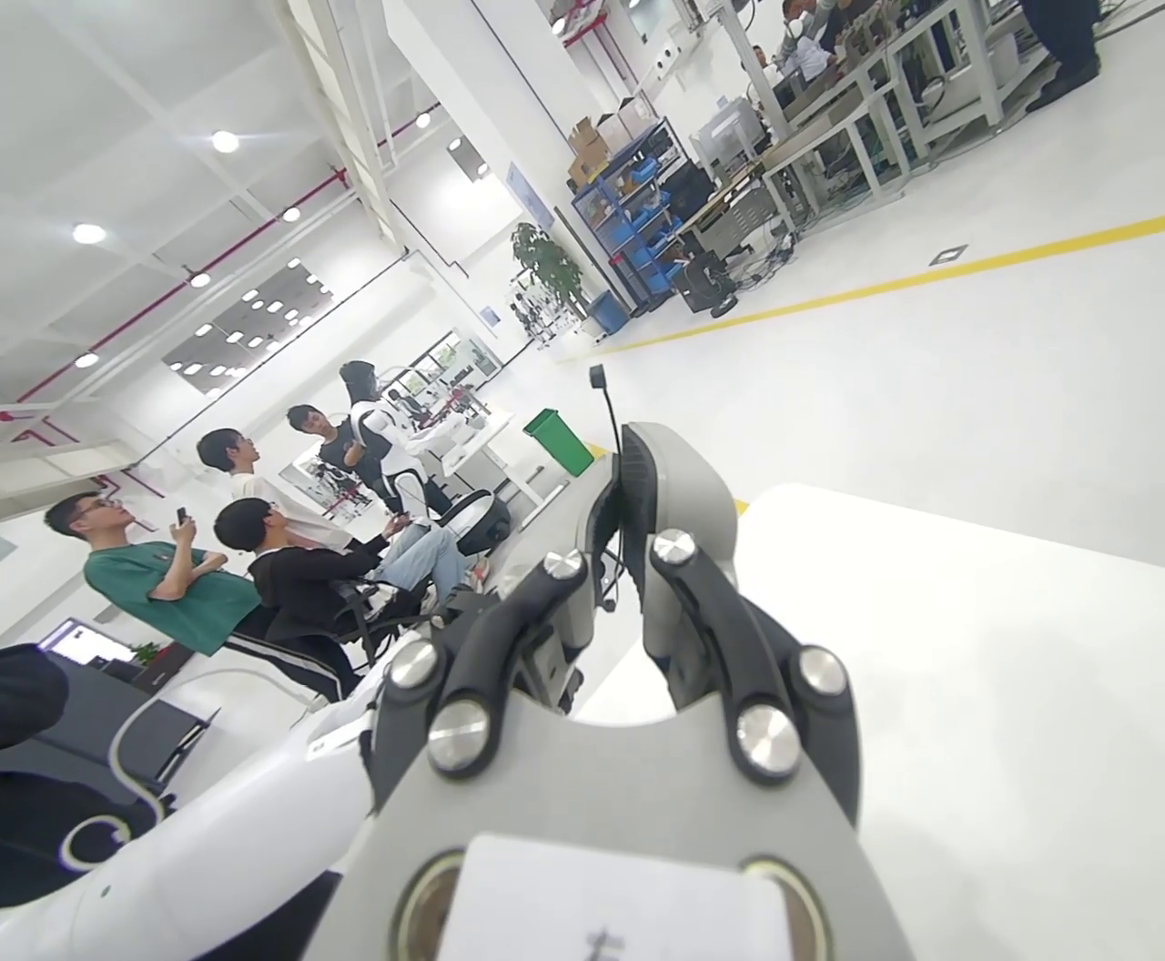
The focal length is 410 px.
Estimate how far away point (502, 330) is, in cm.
654.4
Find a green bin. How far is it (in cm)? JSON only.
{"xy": [548, 429], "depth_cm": 270.6}
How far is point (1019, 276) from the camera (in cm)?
155.0
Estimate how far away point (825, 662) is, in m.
0.07
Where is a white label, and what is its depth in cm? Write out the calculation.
Location: (528, 899)
Edges: (454, 897), (782, 897)
Apparent size = 782 - 454 = 328 px
Physical size ≈ 3.5 cm
Distance from the camera = focal length × physical size / apparent size = 410 × 3.5 / 328 = 4.4 cm
